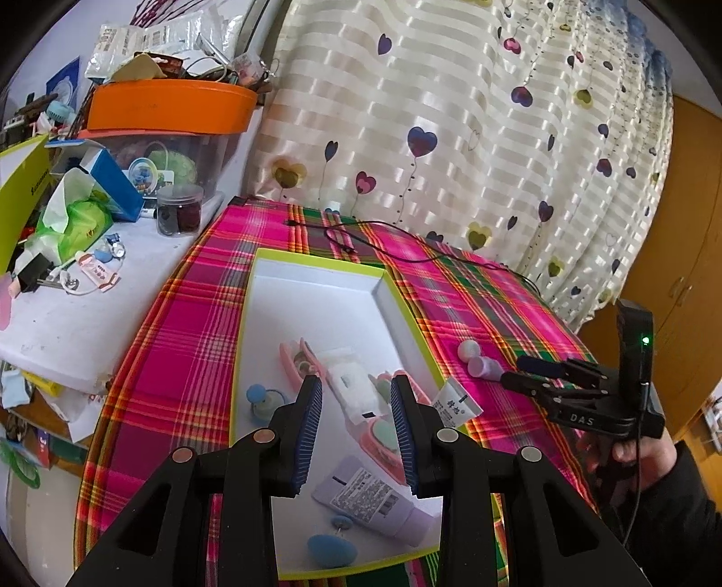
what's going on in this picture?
a black gripper reaches over a shallow white tray of small items on a plaid-covered table, while someone's hand holds another black device on the right and a curtain hangs behind.

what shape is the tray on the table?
it's rectangular.

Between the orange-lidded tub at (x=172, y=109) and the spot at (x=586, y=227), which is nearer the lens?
Comparing the spot at (x=586, y=227) and the orange-lidded tub at (x=172, y=109), the smaller distance from the camera belongs to the orange-lidded tub at (x=172, y=109).

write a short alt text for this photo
two black gripper fingers above a tray of small items on a bright plaid tablecloth.

